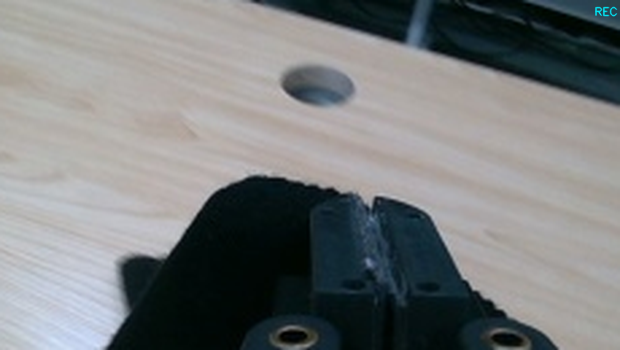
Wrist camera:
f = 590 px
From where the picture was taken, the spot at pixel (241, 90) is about 39.0 centimeters away.
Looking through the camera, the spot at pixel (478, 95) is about 41.4 centimeters away.
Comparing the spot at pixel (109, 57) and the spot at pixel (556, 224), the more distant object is the spot at pixel (109, 57).
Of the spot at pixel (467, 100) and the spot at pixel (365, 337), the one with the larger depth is the spot at pixel (467, 100).
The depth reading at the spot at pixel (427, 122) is 38.3 centimeters.
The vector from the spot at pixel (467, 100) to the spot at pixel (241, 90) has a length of 15.4 centimeters.
